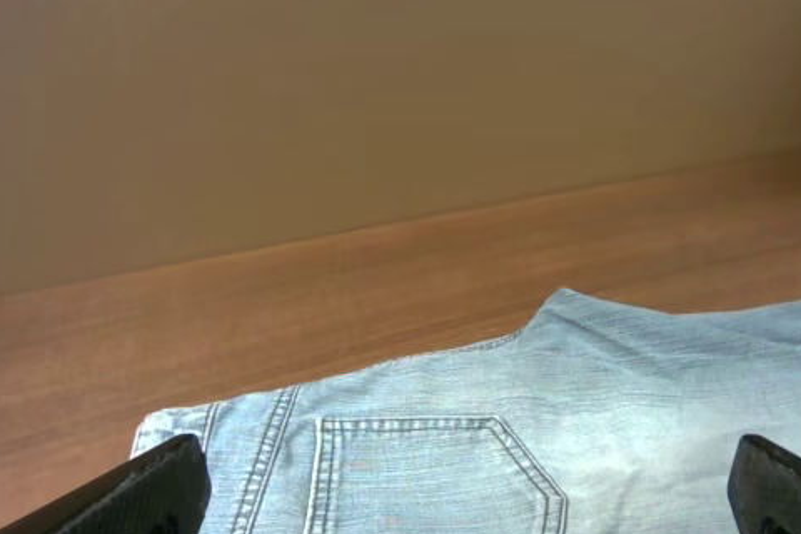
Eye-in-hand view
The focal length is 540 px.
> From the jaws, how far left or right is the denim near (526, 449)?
Right by 3.1 centimeters.
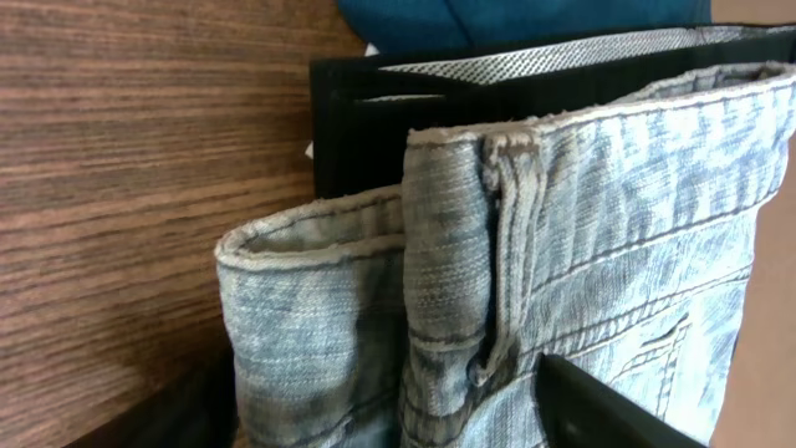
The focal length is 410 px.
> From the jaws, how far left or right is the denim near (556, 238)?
Right by 3.7 centimeters.
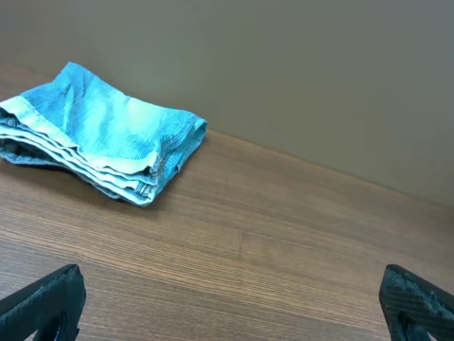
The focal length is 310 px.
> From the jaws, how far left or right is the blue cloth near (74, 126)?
Left by 20.8 centimeters.
